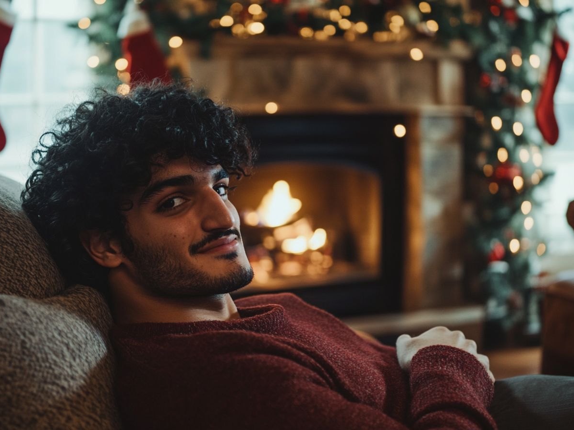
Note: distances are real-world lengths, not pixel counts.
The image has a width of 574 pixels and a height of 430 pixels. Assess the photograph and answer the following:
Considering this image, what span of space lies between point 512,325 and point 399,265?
82 centimetres

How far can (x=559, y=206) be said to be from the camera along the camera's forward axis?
3677 millimetres

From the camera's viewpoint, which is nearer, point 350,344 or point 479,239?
point 350,344

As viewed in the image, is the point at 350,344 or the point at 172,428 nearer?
the point at 172,428

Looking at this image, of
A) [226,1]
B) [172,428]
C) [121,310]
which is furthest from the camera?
[226,1]

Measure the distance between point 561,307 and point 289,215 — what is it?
58.1 inches

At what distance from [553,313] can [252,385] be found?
5.81 feet

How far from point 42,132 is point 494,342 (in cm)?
285

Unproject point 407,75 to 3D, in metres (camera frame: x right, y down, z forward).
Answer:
(0.65, -0.76, 2.90)

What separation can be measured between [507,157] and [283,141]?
1371 millimetres

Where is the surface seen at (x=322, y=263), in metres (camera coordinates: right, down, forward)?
(0.21, 0.28, 3.11)

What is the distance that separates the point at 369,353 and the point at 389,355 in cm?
9

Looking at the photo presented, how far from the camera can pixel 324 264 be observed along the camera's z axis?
3111 mm

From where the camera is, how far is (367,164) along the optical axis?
2.92 m

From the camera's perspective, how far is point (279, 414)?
2.42 feet

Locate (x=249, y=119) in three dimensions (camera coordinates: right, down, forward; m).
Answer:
(-0.19, -0.47, 2.64)

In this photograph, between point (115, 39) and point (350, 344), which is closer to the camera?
point (350, 344)

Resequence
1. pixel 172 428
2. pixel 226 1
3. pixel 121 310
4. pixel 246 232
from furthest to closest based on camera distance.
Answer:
1. pixel 246 232
2. pixel 226 1
3. pixel 121 310
4. pixel 172 428

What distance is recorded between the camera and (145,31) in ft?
7.30

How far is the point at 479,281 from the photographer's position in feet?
10.5

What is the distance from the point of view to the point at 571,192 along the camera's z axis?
3711 mm

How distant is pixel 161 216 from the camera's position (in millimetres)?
1006

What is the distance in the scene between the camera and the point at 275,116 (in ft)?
8.81
